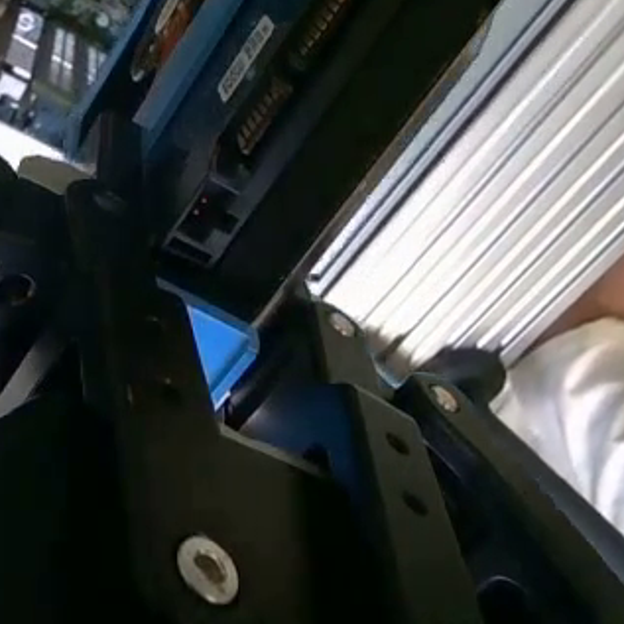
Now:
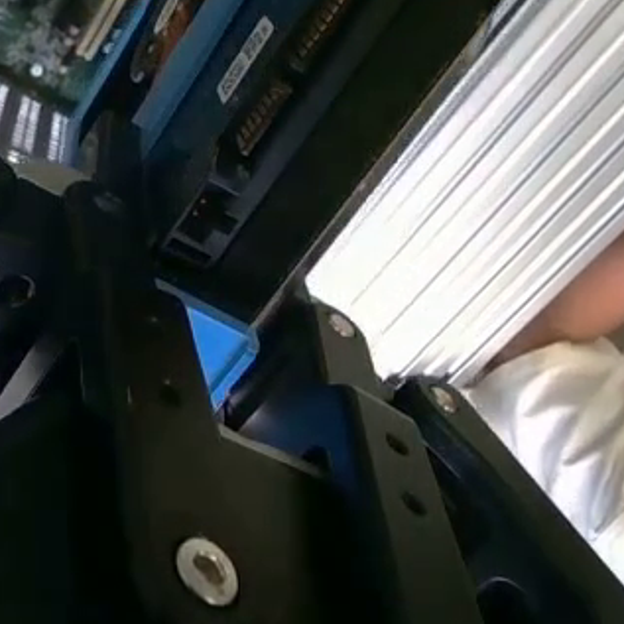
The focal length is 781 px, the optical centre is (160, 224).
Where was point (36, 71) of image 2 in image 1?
[102, 22]
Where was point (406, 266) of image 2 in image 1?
[464, 232]
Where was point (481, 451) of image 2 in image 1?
on the gripper
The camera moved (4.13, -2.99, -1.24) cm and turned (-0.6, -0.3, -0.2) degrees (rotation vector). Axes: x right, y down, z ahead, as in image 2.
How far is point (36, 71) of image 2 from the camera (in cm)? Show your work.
In image 1: (102, 22)
Lens distortion: small
Corrected for the turn = (102, 22) rotated by (0.6, 0.3, 0.2) degrees = (107, 13)
Shift in x = 107 - 36 = 71 px
Pixels from centre = 107 - 160 = -53 px
Depth = (focal length * move right - pixels from centre * move ahead) / shift = (781 * 4.13 - (-53) * (-1.24)) / 71 = (3225.53 - 65.72) / 71 = 3159.81 / 71 = 44.5 cm
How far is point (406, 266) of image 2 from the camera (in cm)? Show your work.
In image 1: (464, 232)
Lens distortion: small
Corrected for the turn = (464, 232) rotated by (0.6, 0.3, 0.2) degrees = (469, 225)
Shift in x = 469 - 406 = 63 px
Pixels from centre = 469 - 160 = 309 px
Depth = (focal length * move right - pixels from centre * move ahead) / shift = (781 * 4.13 - 309 * (-1.24)) / 63 = (3225.53 - (-383.16)) / 63 = 3608.69 / 63 = 57.3 cm
